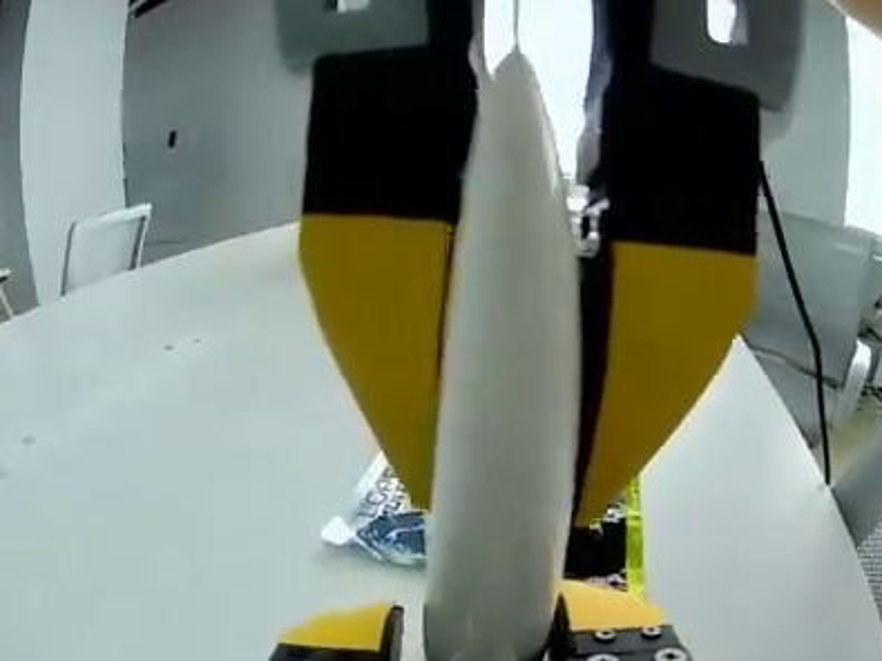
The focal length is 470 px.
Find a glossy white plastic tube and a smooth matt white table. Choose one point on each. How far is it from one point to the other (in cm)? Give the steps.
Glossy white plastic tube: pixel (501, 376), depth ~ 5.4 cm
Smooth matt white table: pixel (70, 510), depth ~ 21.4 cm
Gap in the image plane ~ 26.4 cm
Depth gap = 21.4 - 5.4 = 16.0 cm
Straight-line distance = sqrt(gap in the image plane**2 + depth gap**2) = sqrt(26.4**2 + 16.0**2) = 30.9 cm
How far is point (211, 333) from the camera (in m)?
0.490
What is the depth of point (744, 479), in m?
0.260
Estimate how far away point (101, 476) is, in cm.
24.7
